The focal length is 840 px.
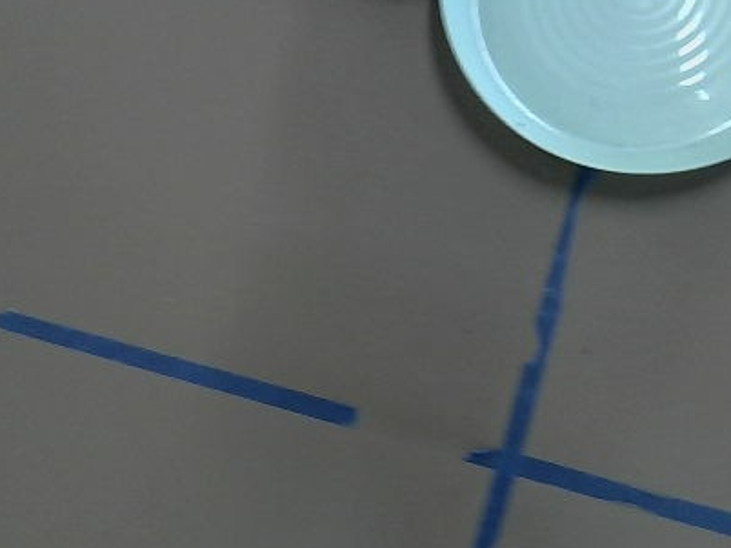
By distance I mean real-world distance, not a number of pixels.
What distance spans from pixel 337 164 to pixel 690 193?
164mm

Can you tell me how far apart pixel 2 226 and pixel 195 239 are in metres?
0.10

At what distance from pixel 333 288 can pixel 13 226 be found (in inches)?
6.60

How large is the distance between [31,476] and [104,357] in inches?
2.66

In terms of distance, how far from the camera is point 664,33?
0.38m

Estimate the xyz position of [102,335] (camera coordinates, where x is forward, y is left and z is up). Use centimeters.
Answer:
(41.9, 12.8, -3.0)

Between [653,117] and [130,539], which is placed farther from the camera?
[130,539]

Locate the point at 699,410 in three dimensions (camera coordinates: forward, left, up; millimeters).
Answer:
(366, -147, -60)

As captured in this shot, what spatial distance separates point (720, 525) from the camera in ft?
1.18

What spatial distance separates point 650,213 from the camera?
1.236 ft

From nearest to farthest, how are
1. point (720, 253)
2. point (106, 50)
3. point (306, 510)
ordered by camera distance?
point (720, 253)
point (306, 510)
point (106, 50)

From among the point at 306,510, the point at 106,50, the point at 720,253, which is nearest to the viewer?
the point at 720,253

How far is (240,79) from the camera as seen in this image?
417 mm

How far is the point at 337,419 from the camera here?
1.294ft

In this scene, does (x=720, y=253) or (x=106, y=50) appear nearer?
(x=720, y=253)

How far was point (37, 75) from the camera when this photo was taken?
0.44 meters

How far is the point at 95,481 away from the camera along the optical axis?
16.27 inches

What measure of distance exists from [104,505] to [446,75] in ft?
0.86

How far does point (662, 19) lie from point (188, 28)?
0.753 feet

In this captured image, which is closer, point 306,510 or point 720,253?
point 720,253

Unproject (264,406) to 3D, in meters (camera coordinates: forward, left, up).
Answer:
(0.401, 0.048, -0.063)

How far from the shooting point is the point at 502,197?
1.277ft

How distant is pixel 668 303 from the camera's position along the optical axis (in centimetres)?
37.2
